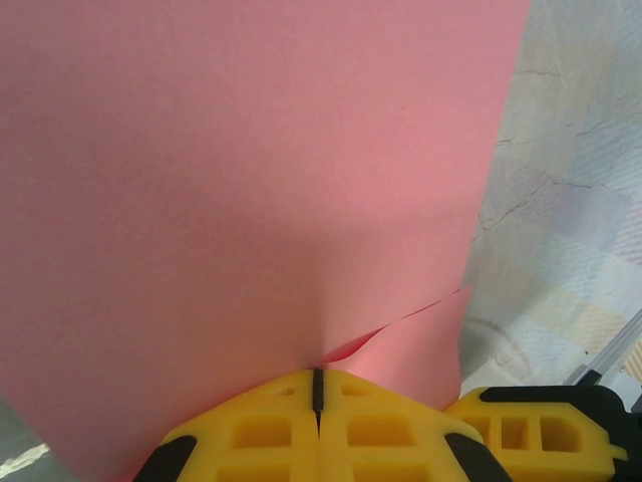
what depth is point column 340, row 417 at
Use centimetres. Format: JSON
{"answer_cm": 6.9}

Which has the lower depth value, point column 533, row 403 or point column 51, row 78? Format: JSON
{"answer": "point column 51, row 78"}

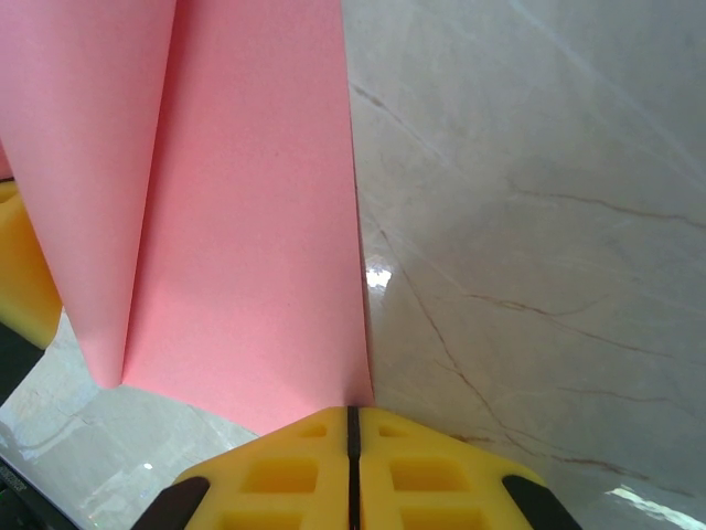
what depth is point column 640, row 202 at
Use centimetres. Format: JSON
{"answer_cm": 4.9}

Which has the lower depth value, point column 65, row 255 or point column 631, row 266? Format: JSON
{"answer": "point column 631, row 266"}

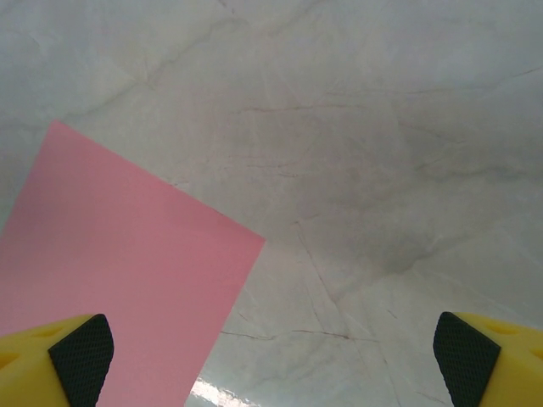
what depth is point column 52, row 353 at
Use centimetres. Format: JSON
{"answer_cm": 7.0}

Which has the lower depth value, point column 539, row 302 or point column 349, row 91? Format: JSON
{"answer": "point column 539, row 302"}

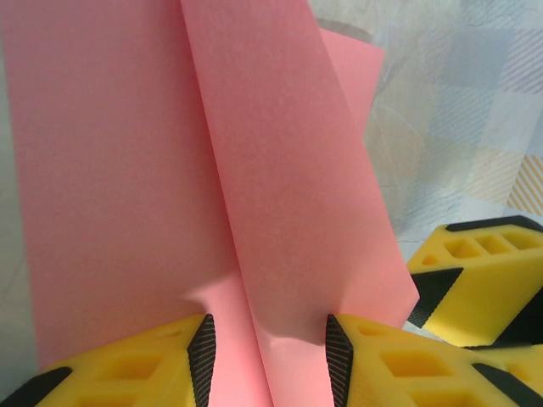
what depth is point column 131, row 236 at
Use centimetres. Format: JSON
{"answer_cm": 6.8}

